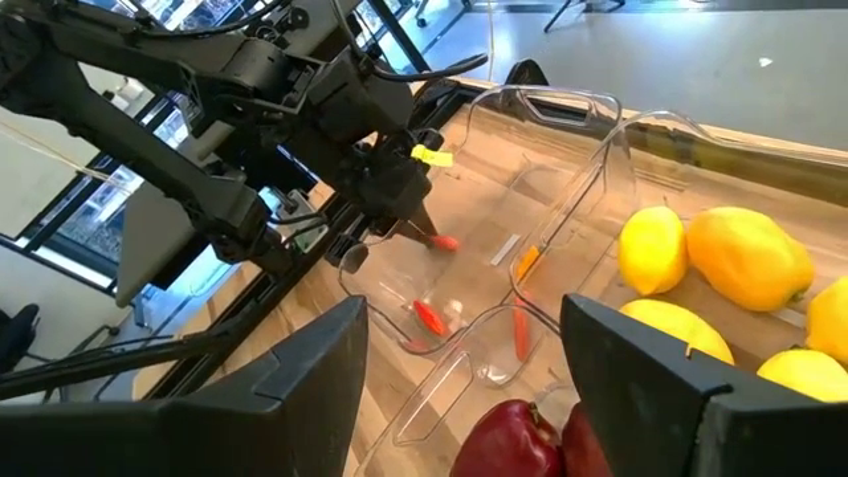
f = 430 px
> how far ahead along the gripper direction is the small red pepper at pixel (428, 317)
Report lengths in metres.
0.301
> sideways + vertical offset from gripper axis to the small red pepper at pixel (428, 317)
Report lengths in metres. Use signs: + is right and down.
(-0.016, 0.181)
